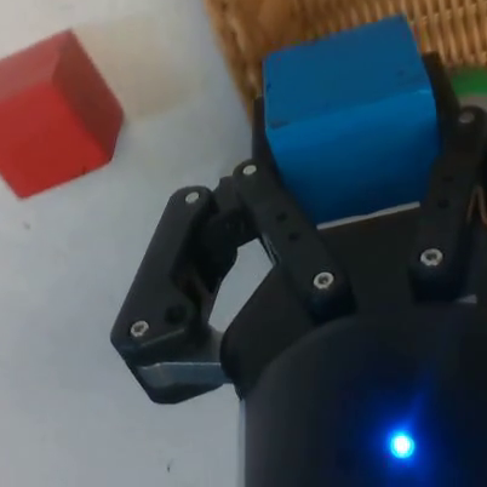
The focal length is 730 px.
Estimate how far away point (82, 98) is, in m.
0.332
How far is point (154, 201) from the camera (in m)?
0.413
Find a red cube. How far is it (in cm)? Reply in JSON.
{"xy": [41, 114], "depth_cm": 31.8}
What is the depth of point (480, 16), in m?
0.337
